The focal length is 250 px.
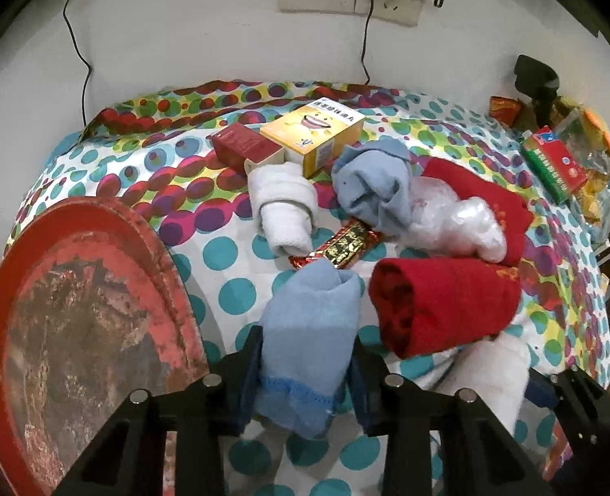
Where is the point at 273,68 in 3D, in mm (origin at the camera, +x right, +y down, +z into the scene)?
(-38, -231, 259)

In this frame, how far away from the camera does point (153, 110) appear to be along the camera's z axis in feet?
0.818

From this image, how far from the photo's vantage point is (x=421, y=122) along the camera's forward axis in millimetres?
258

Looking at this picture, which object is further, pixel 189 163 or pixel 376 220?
pixel 189 163

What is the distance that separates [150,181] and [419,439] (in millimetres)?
262

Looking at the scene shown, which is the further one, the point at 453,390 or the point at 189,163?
the point at 189,163

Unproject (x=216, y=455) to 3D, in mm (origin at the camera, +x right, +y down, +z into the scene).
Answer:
(-22, 52, 44)

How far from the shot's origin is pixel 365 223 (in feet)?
0.527

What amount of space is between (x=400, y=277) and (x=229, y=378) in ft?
0.314

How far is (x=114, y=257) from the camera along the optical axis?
0.160m

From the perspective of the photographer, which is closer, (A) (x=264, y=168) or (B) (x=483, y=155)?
(A) (x=264, y=168)

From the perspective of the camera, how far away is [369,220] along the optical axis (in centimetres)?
15.9

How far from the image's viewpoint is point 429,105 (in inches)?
11.36

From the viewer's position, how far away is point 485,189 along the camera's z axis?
141 mm

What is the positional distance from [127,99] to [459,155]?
431 mm

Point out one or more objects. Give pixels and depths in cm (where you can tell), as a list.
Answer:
- red tray (82,310)
- blue sock (311,335): 9.4 cm

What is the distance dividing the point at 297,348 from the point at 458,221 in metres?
0.108

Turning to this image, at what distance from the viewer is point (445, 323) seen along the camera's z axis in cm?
10.3
